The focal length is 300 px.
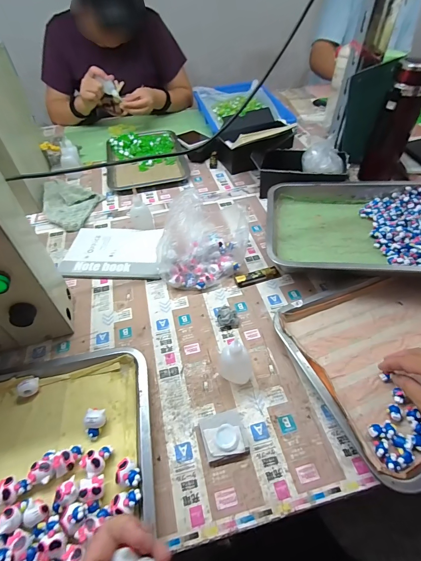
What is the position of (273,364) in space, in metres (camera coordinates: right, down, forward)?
(0.089, 0.120, 0.427)

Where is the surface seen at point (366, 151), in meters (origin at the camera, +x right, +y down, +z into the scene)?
(0.338, -0.279, 0.652)

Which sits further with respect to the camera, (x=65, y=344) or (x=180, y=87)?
(x=180, y=87)

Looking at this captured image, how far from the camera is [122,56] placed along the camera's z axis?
2.947 ft

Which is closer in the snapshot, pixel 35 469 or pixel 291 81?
pixel 35 469

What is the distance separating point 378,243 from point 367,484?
0.39 meters

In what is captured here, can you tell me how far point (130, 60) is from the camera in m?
0.91

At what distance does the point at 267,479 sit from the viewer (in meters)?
0.34

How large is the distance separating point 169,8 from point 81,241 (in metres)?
1.74

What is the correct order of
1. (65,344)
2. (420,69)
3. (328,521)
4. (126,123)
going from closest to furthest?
(65,344), (420,69), (328,521), (126,123)

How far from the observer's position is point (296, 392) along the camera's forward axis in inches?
15.73

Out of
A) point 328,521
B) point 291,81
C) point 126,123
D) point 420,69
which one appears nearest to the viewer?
point 420,69

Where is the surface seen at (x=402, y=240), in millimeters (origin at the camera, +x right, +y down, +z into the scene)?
(335, -69, 526)

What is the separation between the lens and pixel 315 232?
59.6 cm

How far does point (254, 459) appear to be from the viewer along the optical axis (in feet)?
1.14

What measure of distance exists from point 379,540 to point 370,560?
0.174 ft

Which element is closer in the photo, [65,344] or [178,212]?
[65,344]

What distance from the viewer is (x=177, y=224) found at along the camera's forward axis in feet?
1.72

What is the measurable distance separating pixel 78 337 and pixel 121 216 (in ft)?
1.02

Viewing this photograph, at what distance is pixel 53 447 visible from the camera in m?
0.36

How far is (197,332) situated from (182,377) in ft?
0.25

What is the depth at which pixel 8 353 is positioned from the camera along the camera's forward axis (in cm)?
44.8

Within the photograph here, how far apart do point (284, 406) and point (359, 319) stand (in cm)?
19.2
